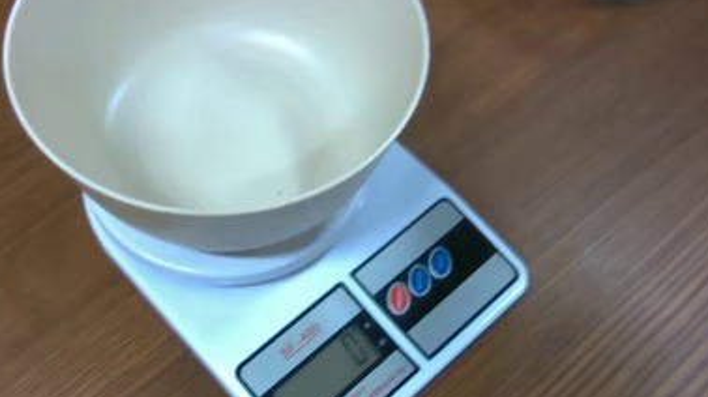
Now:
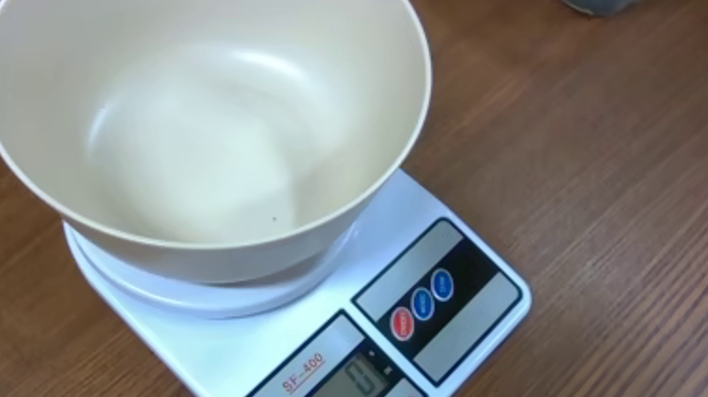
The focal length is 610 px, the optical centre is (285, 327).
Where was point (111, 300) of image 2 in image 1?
[124, 266]
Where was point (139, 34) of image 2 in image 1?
[159, 15]
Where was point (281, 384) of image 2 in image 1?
[279, 350]
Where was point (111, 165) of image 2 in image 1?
[128, 139]
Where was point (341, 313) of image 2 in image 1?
[340, 286]
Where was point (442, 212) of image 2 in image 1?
[444, 193]
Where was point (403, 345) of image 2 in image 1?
[398, 319]
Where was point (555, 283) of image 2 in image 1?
[555, 267]
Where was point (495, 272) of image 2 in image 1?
[492, 252]
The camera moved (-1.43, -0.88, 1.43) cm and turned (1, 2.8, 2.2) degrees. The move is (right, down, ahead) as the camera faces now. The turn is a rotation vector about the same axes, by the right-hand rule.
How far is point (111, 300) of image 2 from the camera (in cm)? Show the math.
Same point in image 1: (124, 266)
Lens distortion: small
Corrected for the turn = (124, 266) rotated by (-1, -2.8, -2.2) degrees = (90, 283)
Parallax in x = 90 - 111 = -21 px
Pixels from centre = 90 - 285 = -195 px
Depth = (focal length * move right - pixels from centre * move ahead) / parallax = (610 * (-1.43) - (-195) * 1.43) / (-21) = (-872.3 - (-278.85)) / (-21) = -593.45 / (-21) = 28.3 cm
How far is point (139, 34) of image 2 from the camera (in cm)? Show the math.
Same point in image 1: (159, 15)
Lens distortion: small
Corrected for the turn = (159, 15) rotated by (-1, -2.8, -2.2) degrees = (117, 30)
Parallax in x = 117 - 139 = -22 px
Pixels from centre = 117 - 285 = -168 px
Depth = (focal length * move right - pixels from centre * move ahead) / parallax = (610 * (-1.43) - (-168) * 1.43) / (-22) = (-872.3 - (-240.24)) / (-22) = -632.06 / (-22) = 28.7 cm
